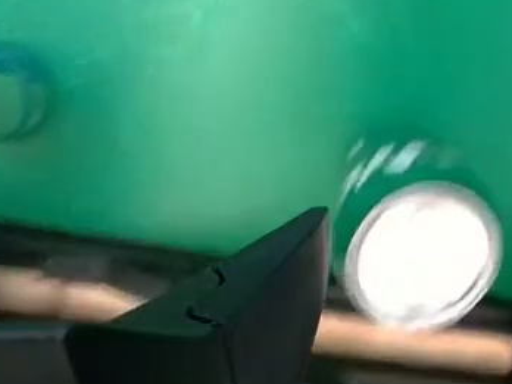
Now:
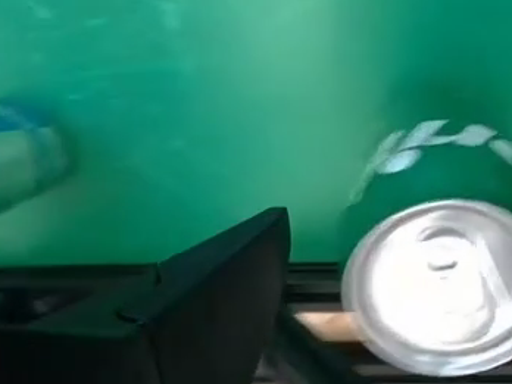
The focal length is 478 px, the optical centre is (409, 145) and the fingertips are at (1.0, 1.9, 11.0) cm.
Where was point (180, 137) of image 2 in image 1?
[158, 120]
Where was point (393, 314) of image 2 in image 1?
[369, 276]
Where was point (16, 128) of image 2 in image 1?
[12, 76]
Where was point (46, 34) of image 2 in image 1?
[68, 3]
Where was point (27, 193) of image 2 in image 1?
out of view
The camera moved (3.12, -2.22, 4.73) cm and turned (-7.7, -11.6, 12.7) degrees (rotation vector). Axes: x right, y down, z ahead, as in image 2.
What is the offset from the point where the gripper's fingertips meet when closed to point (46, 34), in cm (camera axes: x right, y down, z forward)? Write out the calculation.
Same point in image 1: (68, 3)
Lens distortion: small
With the camera's turn undone = (68, 3) rotated by (7.7, 11.6, -12.7) degrees = (161, 15)
Parallax in x = 161 - 46 = 115 px
Pixels from centre = 161 - 409 = -248 px
Depth = (focal length * move right - pixels from centre * move ahead) / parallax = (478 * 3.12 - (-248) * 4.73) / 115 = (1491.36 - (-1173.04)) / 115 = 2664.4 / 115 = 23.2 cm
Right of the camera: about -17.9 cm
Down from the camera: about -5.4 cm
Offset = (right, down, depth) - fingertips = (-17.9, -5.4, 23.2) - (1.0, 1.9, 11.0) = (-18.9, -7.3, 12.2) cm
Would closing now pinch that exact spot? no
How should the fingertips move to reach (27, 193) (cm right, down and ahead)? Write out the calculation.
Same point in image 1: out of view, so can't triangulate
Estimated depth: about 24.2 cm
Right of the camera: about -19.6 cm
Down from the camera: about 2.5 cm
Offset = (right, down, depth) - fingertips = (-19.6, 2.5, 24.2) - (1.0, 1.9, 11.0) = (-20.6, 0.6, 13.2) cm
Would closing now pinch that exact spot? no
